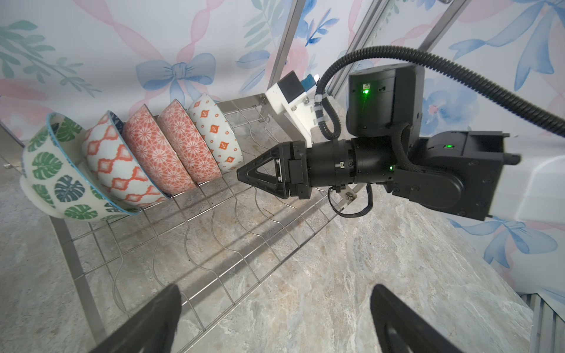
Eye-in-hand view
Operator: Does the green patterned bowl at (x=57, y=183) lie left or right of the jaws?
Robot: Left.
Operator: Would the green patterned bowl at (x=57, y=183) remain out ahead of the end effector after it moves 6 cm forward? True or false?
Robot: True.
